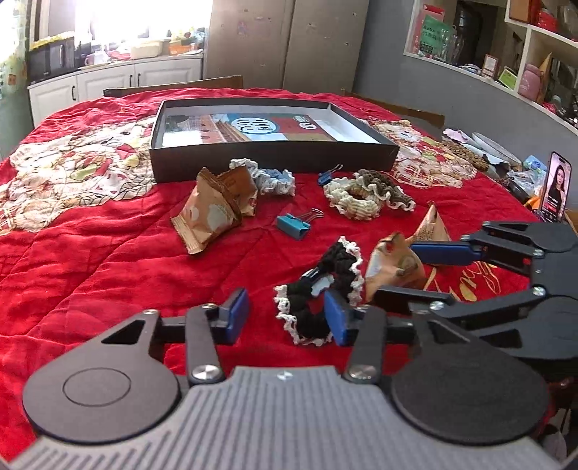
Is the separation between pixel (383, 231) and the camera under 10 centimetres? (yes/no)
No
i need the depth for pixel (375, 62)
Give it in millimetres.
1332 millimetres
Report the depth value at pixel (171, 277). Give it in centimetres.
17.1 centimetres
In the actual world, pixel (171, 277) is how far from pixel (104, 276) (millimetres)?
55 millimetres
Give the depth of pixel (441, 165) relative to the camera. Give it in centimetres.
44.0 centimetres
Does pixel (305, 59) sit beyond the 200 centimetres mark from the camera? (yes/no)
No
